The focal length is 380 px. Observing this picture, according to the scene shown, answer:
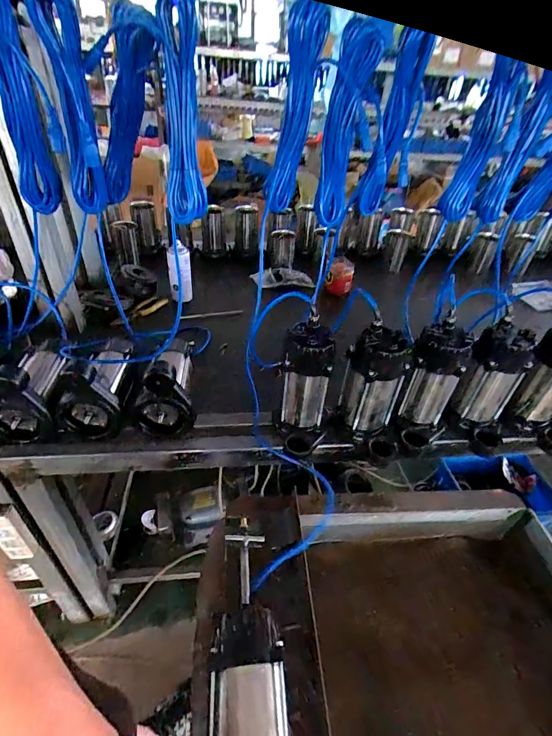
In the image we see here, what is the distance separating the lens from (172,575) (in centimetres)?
110.5

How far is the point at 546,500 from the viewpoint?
148.8cm

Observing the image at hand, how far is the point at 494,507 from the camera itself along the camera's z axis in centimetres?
68.5

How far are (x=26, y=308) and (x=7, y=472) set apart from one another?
0.435 metres

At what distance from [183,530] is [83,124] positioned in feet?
3.753

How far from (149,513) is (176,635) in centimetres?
38.8

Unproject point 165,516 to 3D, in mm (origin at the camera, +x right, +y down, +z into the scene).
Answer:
(-370, 497, 1273)

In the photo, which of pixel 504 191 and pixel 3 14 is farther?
pixel 504 191

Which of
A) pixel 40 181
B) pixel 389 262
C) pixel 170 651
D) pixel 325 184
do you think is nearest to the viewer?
pixel 40 181

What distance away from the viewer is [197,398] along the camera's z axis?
0.856m

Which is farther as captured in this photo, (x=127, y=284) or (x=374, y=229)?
(x=374, y=229)

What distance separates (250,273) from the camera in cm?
128.9

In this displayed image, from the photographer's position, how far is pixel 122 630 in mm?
1147

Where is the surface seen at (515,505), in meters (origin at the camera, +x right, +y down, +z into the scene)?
(0.440, 0.252, 0.700)

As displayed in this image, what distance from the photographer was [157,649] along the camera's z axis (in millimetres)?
1091

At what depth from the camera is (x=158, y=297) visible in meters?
1.158

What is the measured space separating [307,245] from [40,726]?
143.0 cm

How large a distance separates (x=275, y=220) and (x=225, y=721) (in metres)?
1.431

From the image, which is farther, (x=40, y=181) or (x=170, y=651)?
(x=170, y=651)

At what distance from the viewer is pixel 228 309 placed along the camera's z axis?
1.163 m

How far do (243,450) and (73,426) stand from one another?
0.331 m

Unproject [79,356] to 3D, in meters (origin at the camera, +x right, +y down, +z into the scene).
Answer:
(-0.406, -0.023, 0.788)

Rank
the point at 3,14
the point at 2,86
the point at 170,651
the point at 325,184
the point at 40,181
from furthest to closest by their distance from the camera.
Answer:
1. the point at 170,651
2. the point at 325,184
3. the point at 40,181
4. the point at 2,86
5. the point at 3,14
